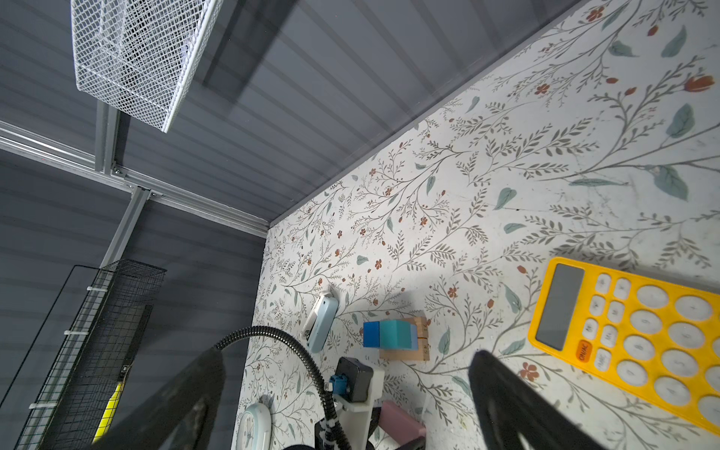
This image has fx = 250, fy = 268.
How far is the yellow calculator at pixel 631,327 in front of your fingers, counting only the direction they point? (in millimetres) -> Approximately 80mm
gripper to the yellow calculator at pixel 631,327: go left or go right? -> Right
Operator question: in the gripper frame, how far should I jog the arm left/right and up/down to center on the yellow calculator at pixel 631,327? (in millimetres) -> Right 230mm, then down 75mm
